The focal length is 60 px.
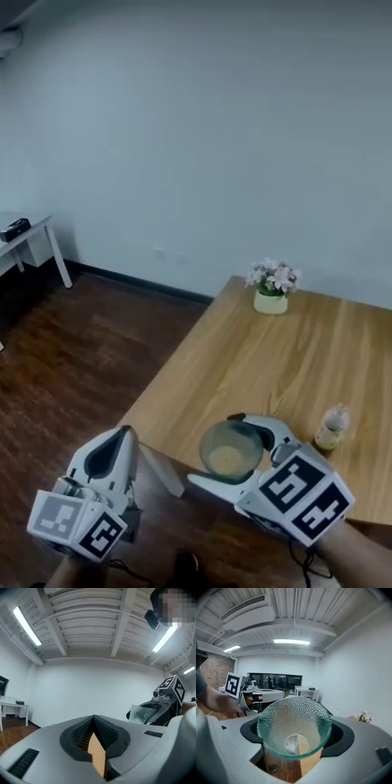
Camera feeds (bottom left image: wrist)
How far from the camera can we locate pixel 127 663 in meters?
1.861

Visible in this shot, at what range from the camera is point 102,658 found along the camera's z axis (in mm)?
1745

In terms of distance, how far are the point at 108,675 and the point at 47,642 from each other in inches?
97.10

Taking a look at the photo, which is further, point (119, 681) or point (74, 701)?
point (119, 681)

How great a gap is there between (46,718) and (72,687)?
1.286 meters

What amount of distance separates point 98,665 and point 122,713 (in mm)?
1585

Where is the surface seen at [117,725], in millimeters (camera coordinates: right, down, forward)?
(27, 54, 69)

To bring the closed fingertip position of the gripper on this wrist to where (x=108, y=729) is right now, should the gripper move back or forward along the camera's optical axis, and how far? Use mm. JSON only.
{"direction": "back", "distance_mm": 44}

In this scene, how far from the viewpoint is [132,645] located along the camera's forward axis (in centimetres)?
154.1

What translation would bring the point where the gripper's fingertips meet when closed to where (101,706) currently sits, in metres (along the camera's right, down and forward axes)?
(0.087, 0.474, 1.358)

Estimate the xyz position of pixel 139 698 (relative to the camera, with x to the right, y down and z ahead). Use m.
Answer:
(1.295, 0.385, 1.569)

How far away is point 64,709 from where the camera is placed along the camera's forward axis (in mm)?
1381

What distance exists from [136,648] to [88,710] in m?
2.499

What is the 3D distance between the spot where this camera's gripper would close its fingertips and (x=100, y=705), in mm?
1438

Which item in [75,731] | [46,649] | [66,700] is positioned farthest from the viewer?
[46,649]

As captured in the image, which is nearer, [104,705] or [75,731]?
[75,731]

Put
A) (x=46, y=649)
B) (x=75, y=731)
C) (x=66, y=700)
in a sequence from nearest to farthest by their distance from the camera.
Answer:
(x=75, y=731)
(x=66, y=700)
(x=46, y=649)

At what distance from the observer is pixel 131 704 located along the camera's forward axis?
1514 mm

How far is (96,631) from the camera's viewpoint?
1230 mm

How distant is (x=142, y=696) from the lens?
5.216ft

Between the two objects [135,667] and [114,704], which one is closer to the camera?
[114,704]

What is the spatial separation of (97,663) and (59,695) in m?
1.536

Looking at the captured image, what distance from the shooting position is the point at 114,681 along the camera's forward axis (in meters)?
1.673

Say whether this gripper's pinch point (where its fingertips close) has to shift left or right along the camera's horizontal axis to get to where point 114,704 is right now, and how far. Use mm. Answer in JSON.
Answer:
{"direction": "right", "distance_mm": 448}

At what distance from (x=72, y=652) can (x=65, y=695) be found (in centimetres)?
149.4

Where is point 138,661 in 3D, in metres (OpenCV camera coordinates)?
(1.488, -0.867, 1.809)

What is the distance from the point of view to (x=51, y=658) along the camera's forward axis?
168.4 centimetres
